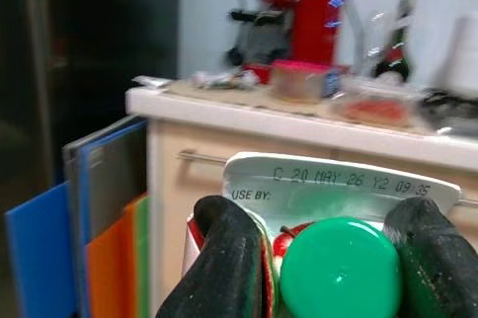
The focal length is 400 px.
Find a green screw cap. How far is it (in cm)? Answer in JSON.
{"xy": [339, 280], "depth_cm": 8.4}
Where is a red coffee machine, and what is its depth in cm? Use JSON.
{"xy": [297, 7], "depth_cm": 85.9}
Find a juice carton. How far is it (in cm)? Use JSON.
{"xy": [342, 260], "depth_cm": 8.5}
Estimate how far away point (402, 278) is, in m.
0.085
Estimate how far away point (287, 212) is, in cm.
10.8
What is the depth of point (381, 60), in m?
0.959
